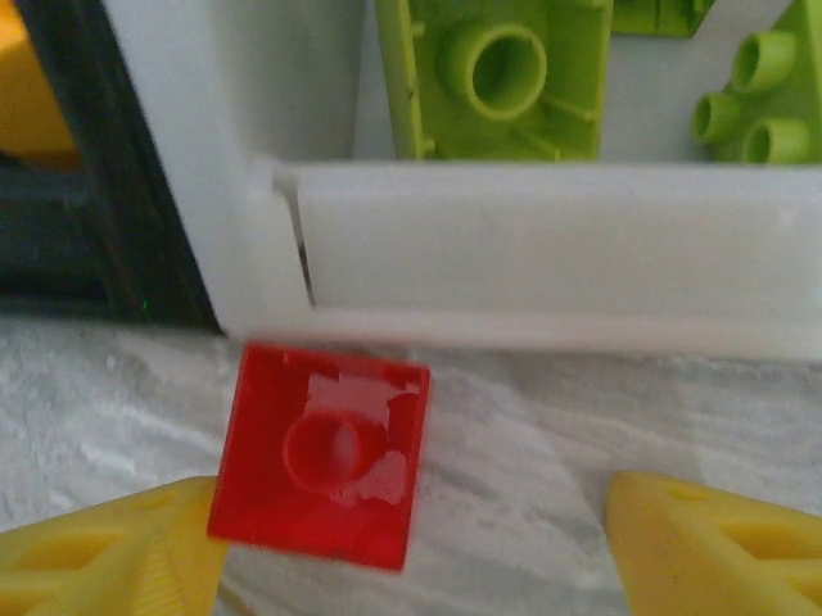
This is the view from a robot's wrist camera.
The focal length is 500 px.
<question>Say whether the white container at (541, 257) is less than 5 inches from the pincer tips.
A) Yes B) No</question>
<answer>A) Yes</answer>
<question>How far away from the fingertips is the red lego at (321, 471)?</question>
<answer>21 millimeters</answer>
